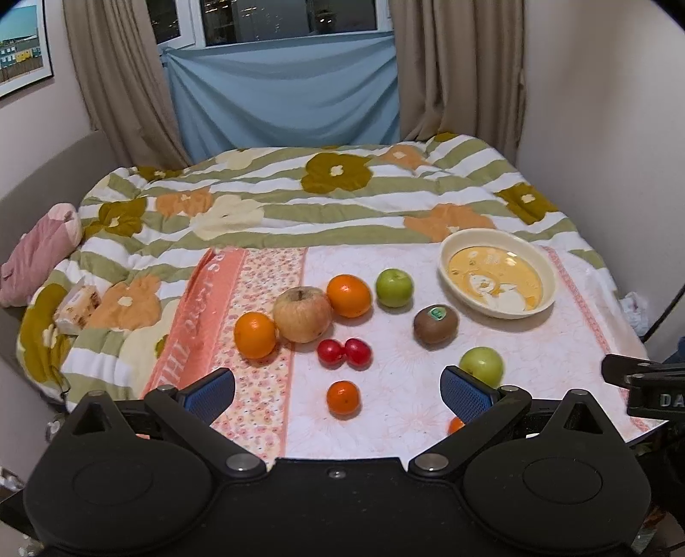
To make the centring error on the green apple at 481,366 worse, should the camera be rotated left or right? left
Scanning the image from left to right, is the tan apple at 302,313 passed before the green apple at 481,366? yes
